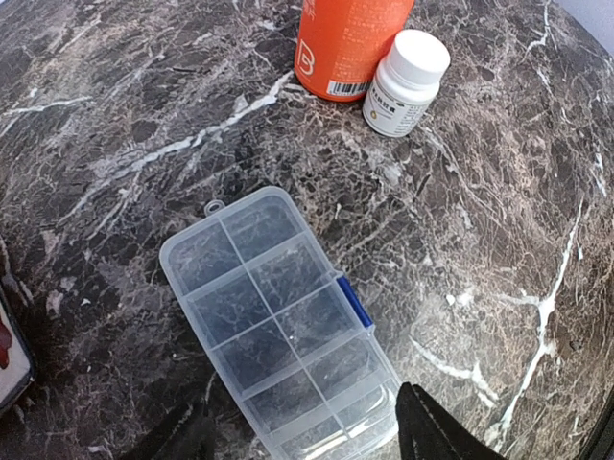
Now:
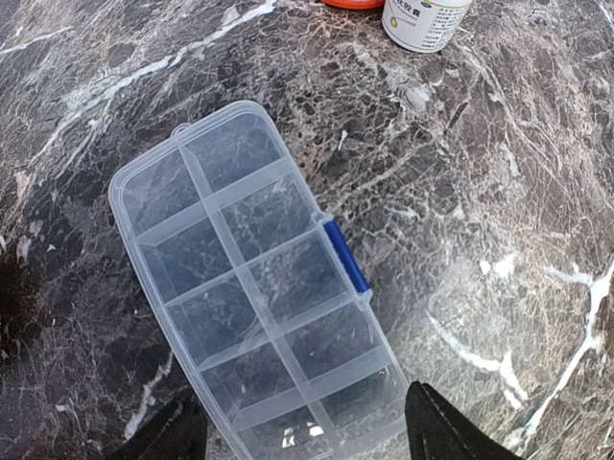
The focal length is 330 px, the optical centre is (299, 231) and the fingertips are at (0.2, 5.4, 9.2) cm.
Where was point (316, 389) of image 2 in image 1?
[332, 406]
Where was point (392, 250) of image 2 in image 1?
[380, 293]
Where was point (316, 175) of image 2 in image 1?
[319, 240]
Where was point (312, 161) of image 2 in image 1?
[315, 229]
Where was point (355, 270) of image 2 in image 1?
[361, 311]
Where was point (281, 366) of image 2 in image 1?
[303, 389]
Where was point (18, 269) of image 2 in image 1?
[48, 321]
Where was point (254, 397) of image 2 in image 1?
[281, 417]
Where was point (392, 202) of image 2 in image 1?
[378, 257]
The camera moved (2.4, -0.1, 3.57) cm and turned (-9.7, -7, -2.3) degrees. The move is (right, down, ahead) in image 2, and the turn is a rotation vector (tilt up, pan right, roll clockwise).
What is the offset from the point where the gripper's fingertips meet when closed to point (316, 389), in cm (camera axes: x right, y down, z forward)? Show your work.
Same point in image 1: (332, 406)
Lens distortion: noticeable, but triangulation still works here
Without the rotation = (332, 406) rotated by (9.7, 7, 2.3) degrees = (364, 344)
Parallax in x = 364 - 316 = 48 px
Pixels from centre = 364 - 299 = 65 px
Depth = (focal length * move right - pixels from centre * move ahead) / parallax = (330 * 2.4 - 65 * 3.57) / 48 = (792 - 232.05) / 48 = 559.95 / 48 = 11.7 cm
Right of the camera ≈ 0.7 cm
Down from the camera ≈ 6.1 cm
Offset = (right, down, depth) - fingertips = (0.7, 6.1, 11.7) - (0.2, 5.4, 9.2) = (0.5, 0.7, 2.5) cm
Between the fingers? no
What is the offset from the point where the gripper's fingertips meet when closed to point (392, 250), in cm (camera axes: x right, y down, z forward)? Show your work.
Same point in image 1: (380, 293)
Lens distortion: small
Without the rotation = (380, 293) rotated by (9.7, 7, 2.3) degrees = (421, 242)
Parallax in x = 421 - 392 = 29 px
Pixels from centre = 421 - 299 = 122 px
Depth = (focal length * move right - pixels from centre * move ahead) / parallax = (330 * 2.4 - 122 * 3.57) / 29 = (792 - 435.54) / 29 = 356.46 / 29 = 12.3 cm
Right of the camera ≈ 3.6 cm
Down from the camera ≈ 0.8 cm
Offset = (right, down, depth) - fingertips = (3.6, 0.8, 12.3) - (0.2, 5.4, 9.2) = (3.4, -4.6, 3.1) cm
Between the fingers? no
